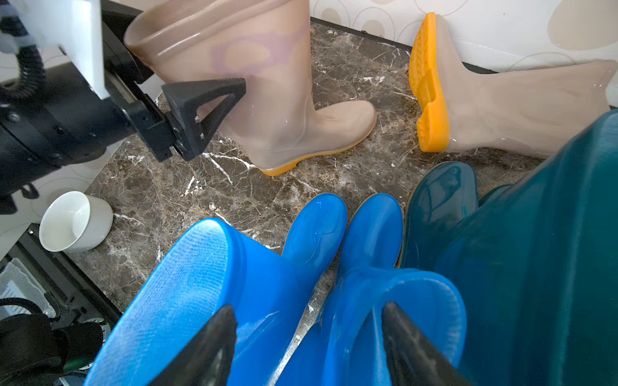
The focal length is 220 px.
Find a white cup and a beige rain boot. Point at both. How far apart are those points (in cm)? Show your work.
White cup: at (76, 223), depth ≈ 45.0 cm
Beige rain boot: at (520, 111), depth ≈ 33.9 cm
Difference in the image plane ≈ 83.7 cm
Depth difference = 45.0 - 33.9 = 11.1 cm
Distance = √(difference in the image plane² + depth difference²) = √(83.7² + 11.1²) = 84.4 cm
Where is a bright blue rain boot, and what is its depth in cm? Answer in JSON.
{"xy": [217, 268], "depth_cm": 11.0}
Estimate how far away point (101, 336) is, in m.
0.367
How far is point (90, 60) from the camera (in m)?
0.131
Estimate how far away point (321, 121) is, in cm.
36.0
